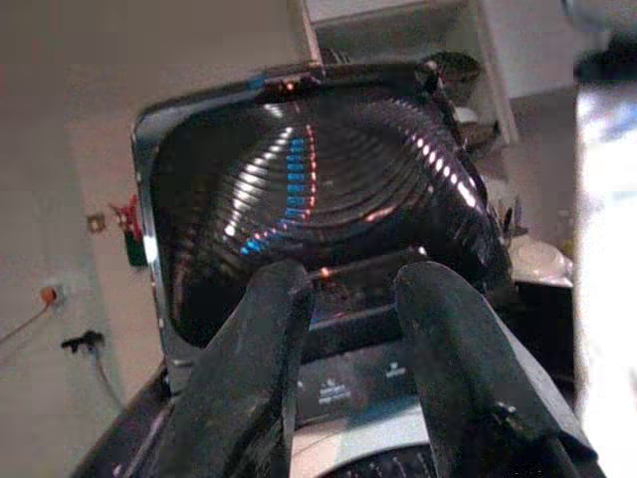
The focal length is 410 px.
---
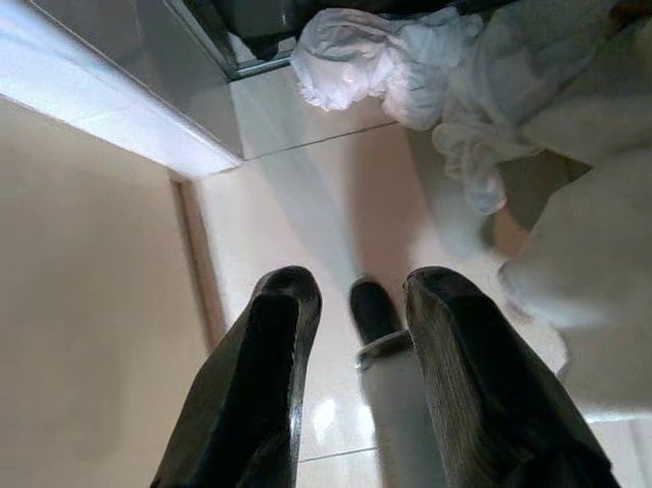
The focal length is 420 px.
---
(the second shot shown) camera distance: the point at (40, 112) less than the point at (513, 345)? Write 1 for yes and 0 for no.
0

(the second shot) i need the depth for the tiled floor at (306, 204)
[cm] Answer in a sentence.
From where the picture was taken, the tiled floor at (306, 204) is about 66.1 cm away.

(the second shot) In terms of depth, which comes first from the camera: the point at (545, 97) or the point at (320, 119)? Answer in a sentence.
Depth-wise, of the point at (545, 97) and the point at (320, 119), the nearer is the point at (545, 97).

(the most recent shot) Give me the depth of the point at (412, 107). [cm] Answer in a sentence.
Along the camera's viewing axis, the point at (412, 107) is 60.6 cm out.

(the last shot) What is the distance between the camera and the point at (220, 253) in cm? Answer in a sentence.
Looking through the camera, the point at (220, 253) is about 67.5 cm away.

